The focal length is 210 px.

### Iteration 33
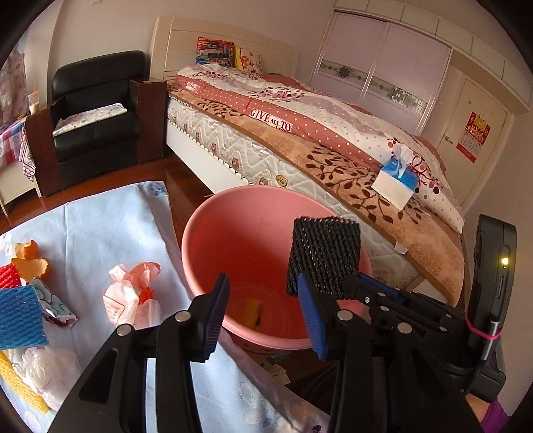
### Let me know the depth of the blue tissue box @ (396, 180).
about 40.3 cm

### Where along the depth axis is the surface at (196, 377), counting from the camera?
about 13.7 cm

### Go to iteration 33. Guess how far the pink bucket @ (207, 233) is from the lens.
about 25.5 cm


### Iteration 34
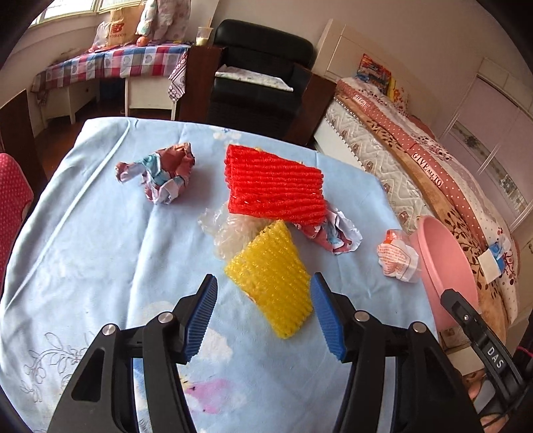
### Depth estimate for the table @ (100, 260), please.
about 13.5 cm

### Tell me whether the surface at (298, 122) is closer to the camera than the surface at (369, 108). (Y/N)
N

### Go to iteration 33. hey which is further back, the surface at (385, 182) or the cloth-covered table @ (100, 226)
the surface at (385, 182)


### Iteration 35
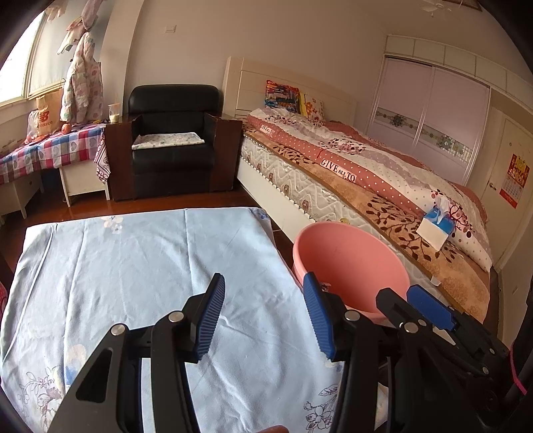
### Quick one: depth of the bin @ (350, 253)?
about 43.2 cm

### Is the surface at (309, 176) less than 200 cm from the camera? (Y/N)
Y

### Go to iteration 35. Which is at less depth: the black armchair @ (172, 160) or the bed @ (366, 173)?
the bed

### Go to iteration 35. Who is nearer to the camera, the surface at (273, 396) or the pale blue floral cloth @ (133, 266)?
the surface at (273, 396)

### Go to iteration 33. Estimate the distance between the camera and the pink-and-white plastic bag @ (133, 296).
about 13.4 cm

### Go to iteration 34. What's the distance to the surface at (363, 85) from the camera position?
about 114.6 cm

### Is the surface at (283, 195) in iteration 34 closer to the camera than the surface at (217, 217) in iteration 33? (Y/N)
Y

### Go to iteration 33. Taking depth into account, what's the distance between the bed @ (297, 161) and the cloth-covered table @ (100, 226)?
about 48.7 cm

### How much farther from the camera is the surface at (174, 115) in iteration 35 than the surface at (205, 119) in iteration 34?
25.4 cm

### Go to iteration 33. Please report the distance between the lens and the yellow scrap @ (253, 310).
about 35.0 cm

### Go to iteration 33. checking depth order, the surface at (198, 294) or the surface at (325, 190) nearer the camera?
the surface at (198, 294)

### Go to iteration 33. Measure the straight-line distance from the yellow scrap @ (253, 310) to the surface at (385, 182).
about 41.2 cm

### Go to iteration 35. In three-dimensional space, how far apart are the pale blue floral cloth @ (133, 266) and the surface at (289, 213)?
about 82.6 cm

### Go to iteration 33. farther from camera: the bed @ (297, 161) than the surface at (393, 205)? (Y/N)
Y

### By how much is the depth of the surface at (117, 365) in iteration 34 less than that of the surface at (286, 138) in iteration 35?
99.1 cm

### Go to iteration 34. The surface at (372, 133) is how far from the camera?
about 82.8 cm

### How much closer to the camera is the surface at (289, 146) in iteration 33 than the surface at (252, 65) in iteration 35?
94.8 cm

